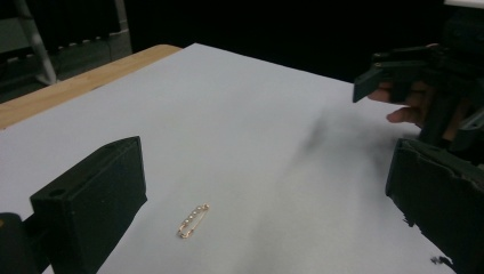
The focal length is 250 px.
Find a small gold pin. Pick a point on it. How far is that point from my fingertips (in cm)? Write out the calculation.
Where the fingertips would meet: pixel (264, 151), depth ~ 11.2 cm
Small gold pin: pixel (191, 223), depth ~ 21.7 cm
Ahead = object depth - fingertip depth = 21.7 - 11.2 = 10.5 cm
Right of the fingertips ~ -5.4 cm
Down from the fingertips ~ 7.0 cm
Total distance = sqrt(ahead**2 + right**2 + down**2) = sqrt(10.5**2 + (-5.4)**2 + 7.0**2) = 13.7 cm
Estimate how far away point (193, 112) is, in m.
0.356
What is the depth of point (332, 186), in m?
0.269
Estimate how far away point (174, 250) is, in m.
0.197
